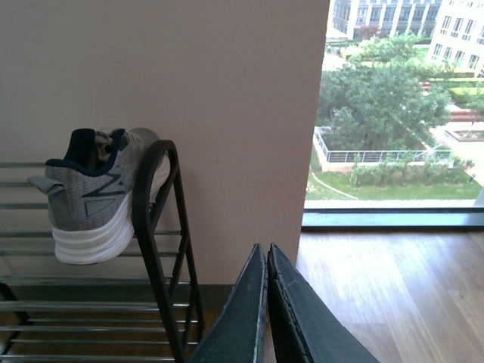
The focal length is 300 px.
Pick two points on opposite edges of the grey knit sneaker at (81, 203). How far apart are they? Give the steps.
Physical size ≈ 15.7 cm
Opposite edges: (66, 262), (100, 133)
Size in pixels = √((100 − 66)² + (262 − 133)²) = 133 px
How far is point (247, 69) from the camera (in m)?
0.467
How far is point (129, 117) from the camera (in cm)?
50.8
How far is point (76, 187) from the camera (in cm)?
28.4
